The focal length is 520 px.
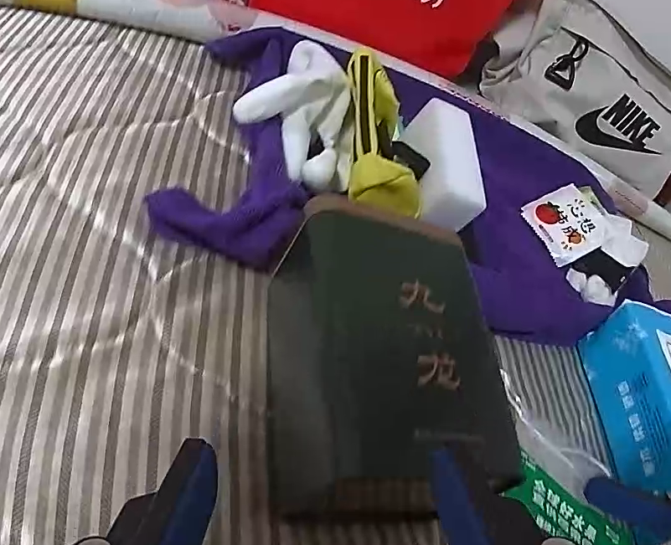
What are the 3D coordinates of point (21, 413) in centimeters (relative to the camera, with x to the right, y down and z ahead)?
(-11.7, 5.0, 16.0)

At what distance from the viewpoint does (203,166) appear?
284mm

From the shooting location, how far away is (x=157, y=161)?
0.272 meters

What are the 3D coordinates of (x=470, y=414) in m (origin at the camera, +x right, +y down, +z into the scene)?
(0.047, 0.049, 0.171)

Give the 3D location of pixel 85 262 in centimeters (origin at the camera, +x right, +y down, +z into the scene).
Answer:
(-11.2, -0.6, 21.3)

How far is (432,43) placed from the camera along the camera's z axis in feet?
1.522

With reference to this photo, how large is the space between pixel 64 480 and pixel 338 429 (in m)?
0.100

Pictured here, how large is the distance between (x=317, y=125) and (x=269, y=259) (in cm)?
8.9

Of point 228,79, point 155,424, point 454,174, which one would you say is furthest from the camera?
point 228,79

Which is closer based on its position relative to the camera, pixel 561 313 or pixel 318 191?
pixel 318 191

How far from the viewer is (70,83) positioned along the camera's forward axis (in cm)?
28.1

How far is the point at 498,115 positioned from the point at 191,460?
1.405ft

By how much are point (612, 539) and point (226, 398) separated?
234 mm

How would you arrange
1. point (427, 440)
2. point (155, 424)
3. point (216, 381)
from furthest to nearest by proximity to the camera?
point (216, 381) > point (155, 424) > point (427, 440)

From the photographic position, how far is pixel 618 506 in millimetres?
217

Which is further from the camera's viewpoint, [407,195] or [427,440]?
[407,195]

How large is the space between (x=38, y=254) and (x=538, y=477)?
0.270 metres

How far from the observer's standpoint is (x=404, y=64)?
41.3 cm

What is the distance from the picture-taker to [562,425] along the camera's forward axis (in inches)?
11.26

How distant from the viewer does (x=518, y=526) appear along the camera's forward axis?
81 millimetres

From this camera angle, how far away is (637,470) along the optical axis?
26.5 centimetres

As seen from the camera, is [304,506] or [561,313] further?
[561,313]

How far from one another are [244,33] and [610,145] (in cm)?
41.7
